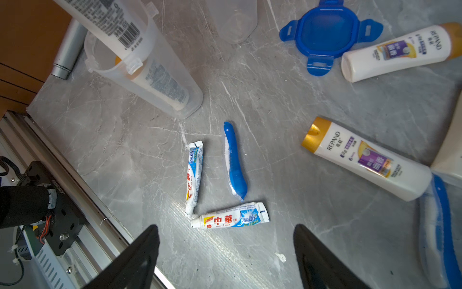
> Looking down from my wrist, is the blue lid at (328, 30) off to my left? (yes/no)
No
> Looking down from my wrist, is the toothpaste tube at (249, 214) off to my left? (yes/no)
No
> how much further forward from fingertips to the blue lid at (328, 30)
About 22 cm
> Estimate how far from the lens the toothpaste tube at (249, 214) is.
About 21 cm
